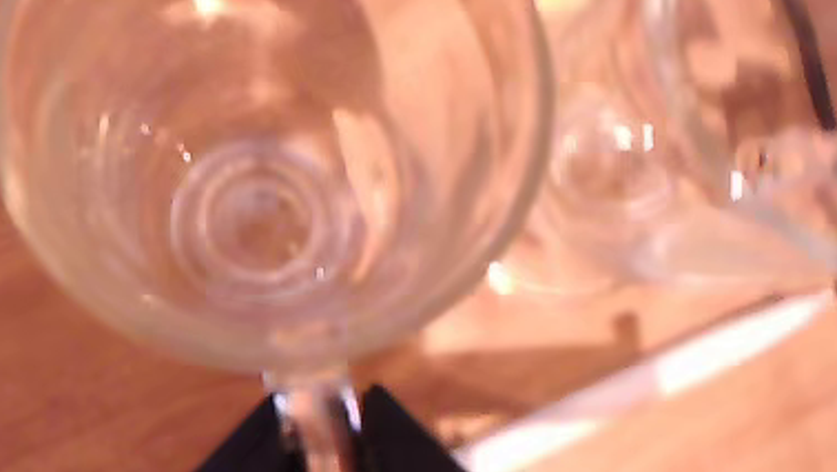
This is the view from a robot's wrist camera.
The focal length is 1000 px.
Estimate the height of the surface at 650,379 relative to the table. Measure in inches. Relative to the table, the height of the surface at 650,379 is 0.0 in.
